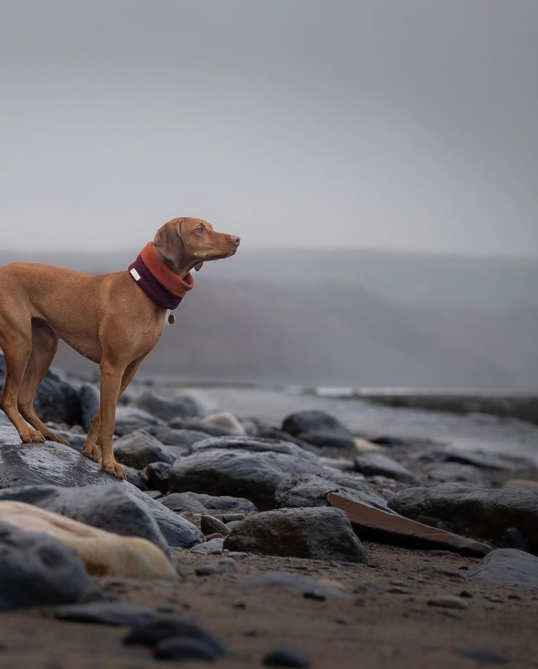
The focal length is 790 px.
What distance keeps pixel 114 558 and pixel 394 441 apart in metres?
19.0

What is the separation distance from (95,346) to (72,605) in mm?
3610

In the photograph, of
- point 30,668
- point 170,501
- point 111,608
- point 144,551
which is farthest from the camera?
point 170,501

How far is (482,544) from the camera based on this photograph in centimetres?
795

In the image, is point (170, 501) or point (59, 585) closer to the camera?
point (59, 585)

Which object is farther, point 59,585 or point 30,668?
point 59,585

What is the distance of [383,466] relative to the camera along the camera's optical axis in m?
14.0

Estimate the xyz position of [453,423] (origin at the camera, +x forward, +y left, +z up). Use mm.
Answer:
(35438, -8287, -3995)

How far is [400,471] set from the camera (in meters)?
14.0

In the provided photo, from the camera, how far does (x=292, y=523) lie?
21.6 feet

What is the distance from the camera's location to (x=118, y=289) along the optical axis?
705 centimetres

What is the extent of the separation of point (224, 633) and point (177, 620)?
0.31 meters

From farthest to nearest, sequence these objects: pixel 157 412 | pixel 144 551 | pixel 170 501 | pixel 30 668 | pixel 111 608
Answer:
pixel 157 412, pixel 170 501, pixel 144 551, pixel 111 608, pixel 30 668

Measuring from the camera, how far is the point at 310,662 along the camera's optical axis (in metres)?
3.34

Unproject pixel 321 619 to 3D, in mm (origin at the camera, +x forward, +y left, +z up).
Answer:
(4156, -277, -1500)

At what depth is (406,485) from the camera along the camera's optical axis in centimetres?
1292

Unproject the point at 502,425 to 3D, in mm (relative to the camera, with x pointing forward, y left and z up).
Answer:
(35500, -10494, -4087)

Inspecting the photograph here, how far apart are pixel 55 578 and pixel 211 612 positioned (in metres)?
0.80

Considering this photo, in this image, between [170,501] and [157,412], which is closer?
[170,501]

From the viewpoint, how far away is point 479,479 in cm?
1677

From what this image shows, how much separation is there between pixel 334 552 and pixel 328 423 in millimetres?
14604

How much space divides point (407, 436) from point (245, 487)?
18.7 metres

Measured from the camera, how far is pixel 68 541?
448 cm
